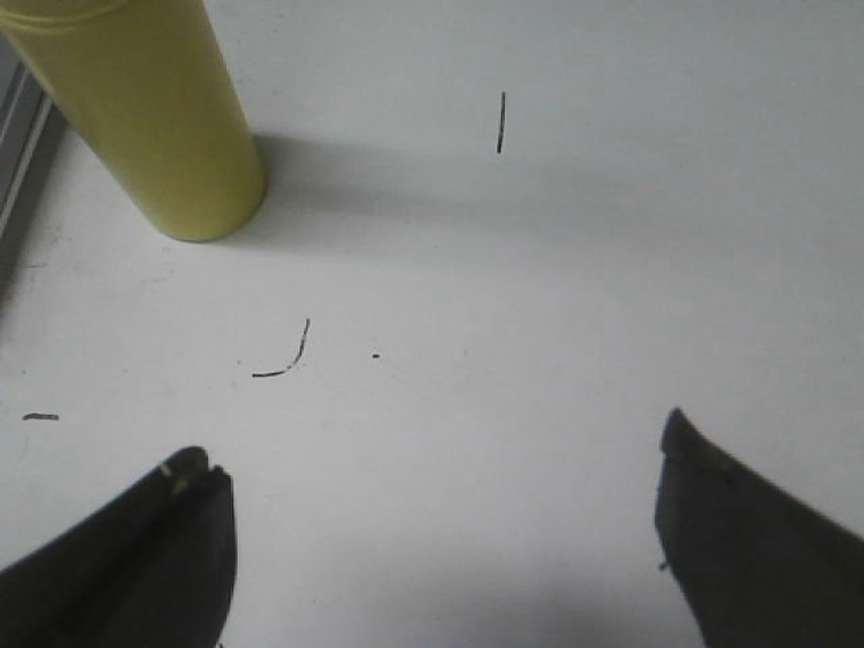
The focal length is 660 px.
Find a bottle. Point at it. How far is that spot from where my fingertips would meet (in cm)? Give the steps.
Where the fingertips would meet: at (445, 490), depth ≈ 11.7 cm
Bottle: at (155, 114), depth ≈ 23.8 cm
Forward = object depth − fingertip depth = 23.8 − 11.7 = 12.1 cm
Right of the fingertips ≈ -10.0 cm
Down from the fingertips ≈ -10.1 cm
Straight-line distance = √(forward² + right² + down²) = √(12.1² + (-10.0)² + (-10.1)²) = 18.7 cm
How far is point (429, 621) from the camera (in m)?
0.271
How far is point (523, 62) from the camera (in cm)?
37.5
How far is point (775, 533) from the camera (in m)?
0.081
